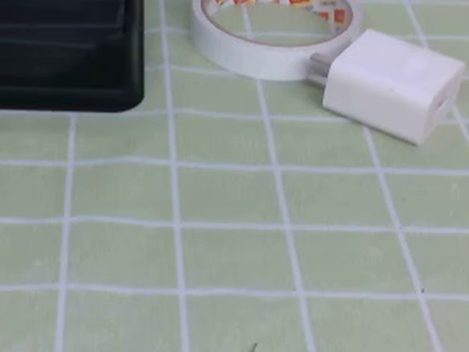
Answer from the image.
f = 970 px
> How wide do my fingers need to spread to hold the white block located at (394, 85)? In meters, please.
Looks like 0.063 meters.
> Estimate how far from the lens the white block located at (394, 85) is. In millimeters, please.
Somewhere near 480 millimeters.
